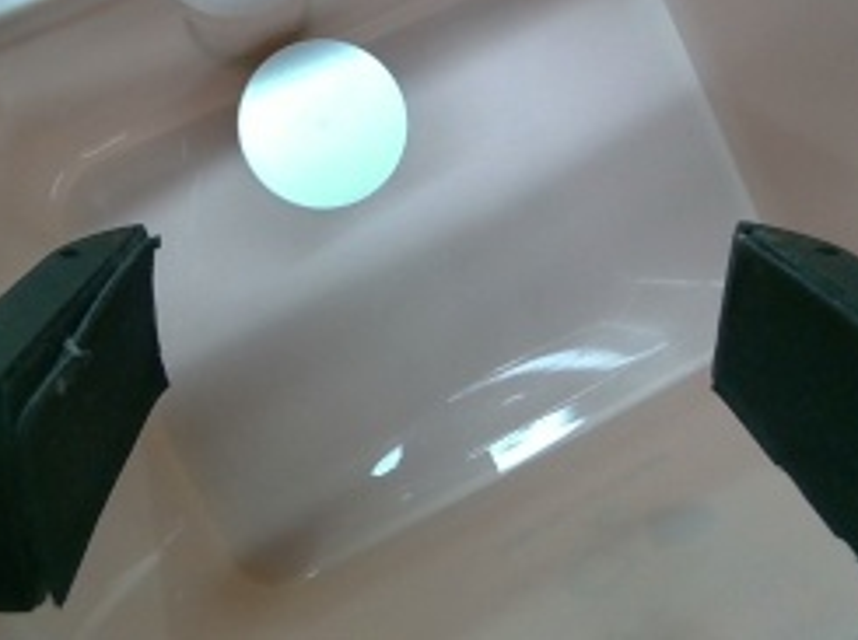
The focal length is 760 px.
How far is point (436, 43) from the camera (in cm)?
23.7
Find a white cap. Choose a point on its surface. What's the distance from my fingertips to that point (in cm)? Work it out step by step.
Where the fingertips would meet: pixel (429, 271), depth ≈ 11.4 cm
White cap: pixel (323, 124), depth ≈ 17.8 cm
Forward = object depth - fingertip depth = 17.8 - 11.4 = 6.4 cm
Right of the fingertips ≈ -1.9 cm
Down from the fingertips ≈ -3.0 cm
Straight-line distance = √(forward² + right² + down²) = √(6.4² + (-1.9)² + (-3.0)²) = 7.3 cm
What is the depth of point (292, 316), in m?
0.234
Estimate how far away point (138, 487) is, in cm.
22.5
